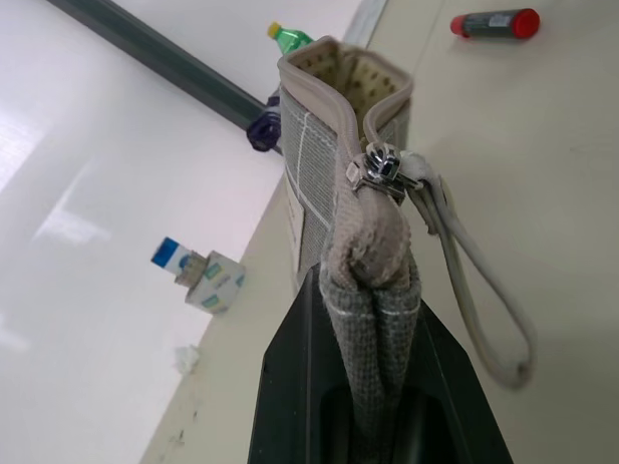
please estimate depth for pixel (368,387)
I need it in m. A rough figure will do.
I'd estimate 0.06 m.
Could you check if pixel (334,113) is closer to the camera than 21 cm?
Yes.
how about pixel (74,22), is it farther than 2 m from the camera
No.
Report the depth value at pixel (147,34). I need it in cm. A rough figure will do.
Close to 92 cm.
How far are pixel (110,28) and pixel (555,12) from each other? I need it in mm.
954 mm
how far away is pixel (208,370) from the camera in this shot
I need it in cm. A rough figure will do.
About 53 cm from the camera.
